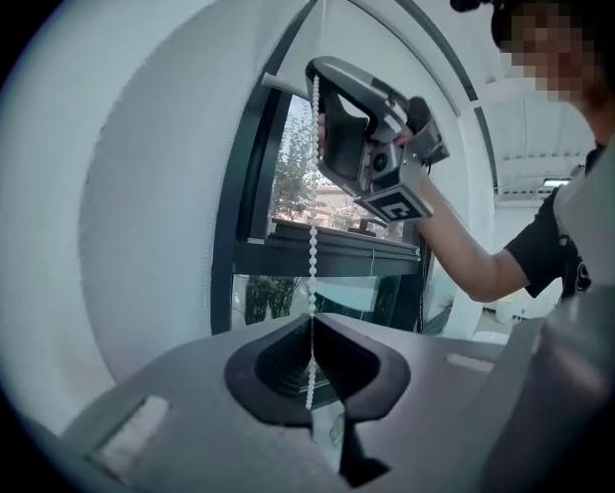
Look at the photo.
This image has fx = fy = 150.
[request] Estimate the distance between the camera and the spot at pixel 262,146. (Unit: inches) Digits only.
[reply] 10
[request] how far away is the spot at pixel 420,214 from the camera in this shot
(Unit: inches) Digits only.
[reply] 6
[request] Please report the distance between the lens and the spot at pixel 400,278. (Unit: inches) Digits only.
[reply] 26
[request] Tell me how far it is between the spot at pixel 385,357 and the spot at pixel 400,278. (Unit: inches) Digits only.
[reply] 30
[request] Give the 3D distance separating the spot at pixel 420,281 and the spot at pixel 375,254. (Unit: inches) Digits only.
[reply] 15
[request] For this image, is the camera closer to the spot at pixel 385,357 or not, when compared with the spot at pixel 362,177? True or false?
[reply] true
